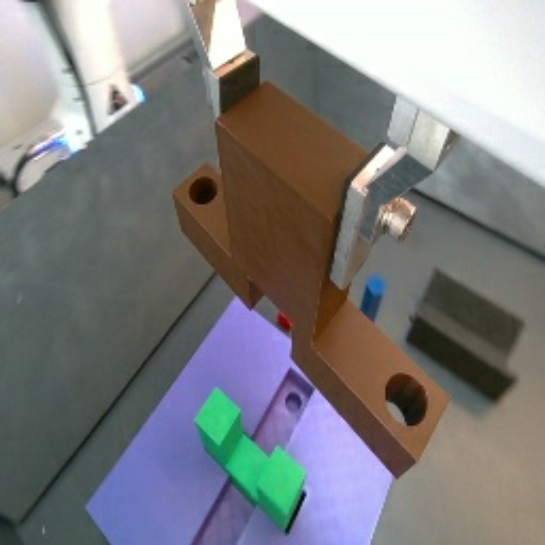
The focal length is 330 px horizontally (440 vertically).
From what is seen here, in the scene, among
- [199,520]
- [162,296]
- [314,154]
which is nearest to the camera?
[314,154]

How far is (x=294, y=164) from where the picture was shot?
0.131m

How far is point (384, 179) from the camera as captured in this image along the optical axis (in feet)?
0.343

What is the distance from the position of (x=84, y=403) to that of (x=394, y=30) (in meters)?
0.436

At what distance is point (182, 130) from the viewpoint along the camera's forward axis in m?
0.486

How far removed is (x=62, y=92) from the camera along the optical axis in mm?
520

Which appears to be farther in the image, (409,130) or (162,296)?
(162,296)

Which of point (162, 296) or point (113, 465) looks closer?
point (113, 465)

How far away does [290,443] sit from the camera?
34.2cm

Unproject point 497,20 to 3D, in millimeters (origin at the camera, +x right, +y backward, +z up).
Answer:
(38, -55, 32)

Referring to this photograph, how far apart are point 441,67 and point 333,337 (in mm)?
133

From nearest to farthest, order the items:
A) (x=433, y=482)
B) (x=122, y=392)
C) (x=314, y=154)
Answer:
(x=314, y=154)
(x=433, y=482)
(x=122, y=392)

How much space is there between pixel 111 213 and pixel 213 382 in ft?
0.682

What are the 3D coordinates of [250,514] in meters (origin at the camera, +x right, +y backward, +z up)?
(-0.016, -0.330, -0.179)

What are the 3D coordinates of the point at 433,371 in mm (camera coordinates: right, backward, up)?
(220, -437, -96)

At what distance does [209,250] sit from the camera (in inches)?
9.12

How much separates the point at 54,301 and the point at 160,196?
16.5 centimetres

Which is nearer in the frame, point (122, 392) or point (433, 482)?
point (433, 482)

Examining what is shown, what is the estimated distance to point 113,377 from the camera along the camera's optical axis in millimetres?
416

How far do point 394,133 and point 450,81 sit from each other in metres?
0.035

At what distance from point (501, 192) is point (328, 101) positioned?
32.9 cm

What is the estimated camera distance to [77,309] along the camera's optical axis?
0.393 meters

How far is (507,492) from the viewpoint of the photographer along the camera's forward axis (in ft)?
1.198
